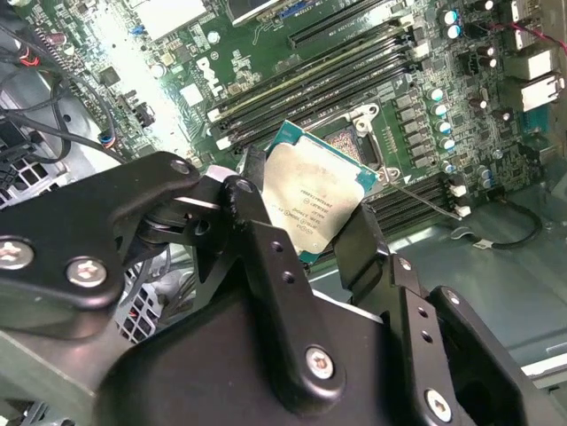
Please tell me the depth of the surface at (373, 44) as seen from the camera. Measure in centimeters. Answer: 24.1
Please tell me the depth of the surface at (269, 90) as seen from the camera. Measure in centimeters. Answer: 25.3
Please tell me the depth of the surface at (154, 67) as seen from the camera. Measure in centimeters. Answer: 24.4
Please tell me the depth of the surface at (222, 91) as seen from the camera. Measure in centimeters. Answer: 25.4
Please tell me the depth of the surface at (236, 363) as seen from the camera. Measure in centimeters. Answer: 6.3
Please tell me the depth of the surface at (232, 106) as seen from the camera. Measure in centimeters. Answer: 25.6
